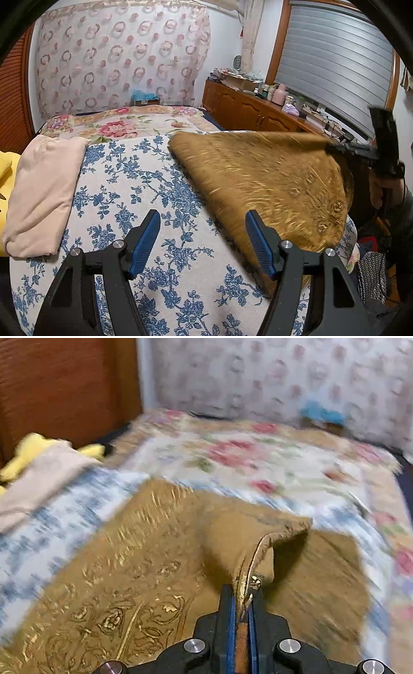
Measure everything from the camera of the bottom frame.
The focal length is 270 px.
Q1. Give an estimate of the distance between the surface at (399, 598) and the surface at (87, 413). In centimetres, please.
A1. That's roughly 137.6 cm.

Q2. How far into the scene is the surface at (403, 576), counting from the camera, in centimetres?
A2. Depth: 55.4 cm.

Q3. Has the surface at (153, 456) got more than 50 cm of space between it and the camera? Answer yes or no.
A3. yes

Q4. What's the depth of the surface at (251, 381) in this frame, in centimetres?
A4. The camera is 187.1 cm from the surface at (251, 381).

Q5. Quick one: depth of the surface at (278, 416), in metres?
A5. 1.941 m, roughly.

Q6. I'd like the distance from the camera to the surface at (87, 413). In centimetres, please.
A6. Roughly 114.3 cm.

